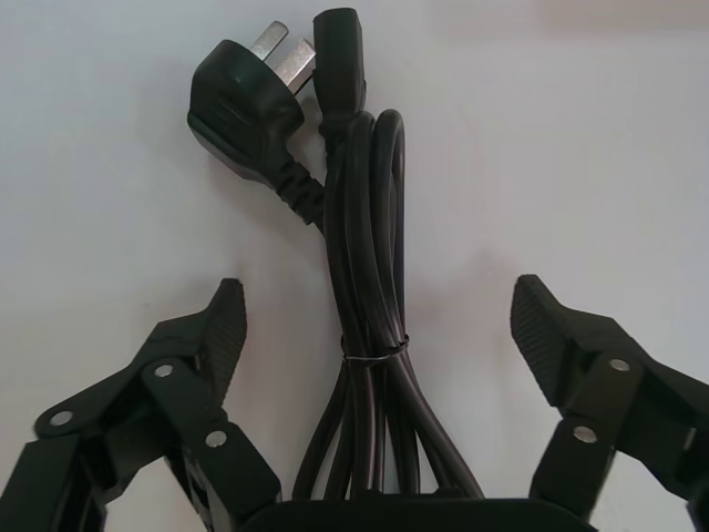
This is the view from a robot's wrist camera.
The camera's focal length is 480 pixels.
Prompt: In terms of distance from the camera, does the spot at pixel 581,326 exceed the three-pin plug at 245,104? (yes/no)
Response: no

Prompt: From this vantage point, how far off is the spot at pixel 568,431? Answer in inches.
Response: Approximately 3.3 in.

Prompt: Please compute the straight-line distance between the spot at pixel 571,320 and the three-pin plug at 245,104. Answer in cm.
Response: Approximately 11.1 cm.

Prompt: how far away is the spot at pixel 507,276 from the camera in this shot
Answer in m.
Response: 0.176 m.

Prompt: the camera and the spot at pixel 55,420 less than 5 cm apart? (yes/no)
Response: no

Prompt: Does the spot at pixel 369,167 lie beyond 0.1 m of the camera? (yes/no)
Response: yes

